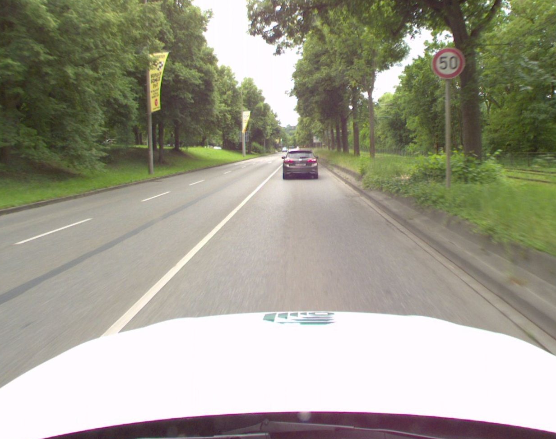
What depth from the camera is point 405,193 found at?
31.2 feet

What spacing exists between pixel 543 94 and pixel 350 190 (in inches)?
833

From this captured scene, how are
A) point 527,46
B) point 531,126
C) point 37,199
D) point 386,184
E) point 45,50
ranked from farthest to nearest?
point 531,126, point 527,46, point 45,50, point 37,199, point 386,184

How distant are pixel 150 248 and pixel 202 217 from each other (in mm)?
2966

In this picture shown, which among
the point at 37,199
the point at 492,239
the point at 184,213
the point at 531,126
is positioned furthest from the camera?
the point at 531,126

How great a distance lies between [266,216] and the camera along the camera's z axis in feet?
32.6

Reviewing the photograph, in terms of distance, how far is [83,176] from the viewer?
2303 cm

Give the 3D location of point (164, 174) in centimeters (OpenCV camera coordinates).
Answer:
(-695, -277, 2690)

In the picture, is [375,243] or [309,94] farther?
[309,94]

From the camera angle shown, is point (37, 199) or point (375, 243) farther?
point (37, 199)

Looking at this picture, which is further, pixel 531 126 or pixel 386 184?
pixel 531 126

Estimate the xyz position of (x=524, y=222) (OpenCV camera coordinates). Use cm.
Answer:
(295, 3, 521)

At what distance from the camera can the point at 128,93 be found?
95.1 feet

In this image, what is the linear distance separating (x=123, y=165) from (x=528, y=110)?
1121 inches

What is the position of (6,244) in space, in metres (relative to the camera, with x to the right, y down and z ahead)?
(-4.60, 0.38, 7.77)

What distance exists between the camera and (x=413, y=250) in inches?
256

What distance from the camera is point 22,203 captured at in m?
13.4

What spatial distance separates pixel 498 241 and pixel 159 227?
6.06m

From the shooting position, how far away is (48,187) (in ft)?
57.9

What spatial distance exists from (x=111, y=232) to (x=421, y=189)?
606 centimetres

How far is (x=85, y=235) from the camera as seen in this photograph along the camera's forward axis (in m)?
8.25

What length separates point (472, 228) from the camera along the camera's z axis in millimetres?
6238

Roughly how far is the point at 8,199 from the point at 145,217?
21.1ft
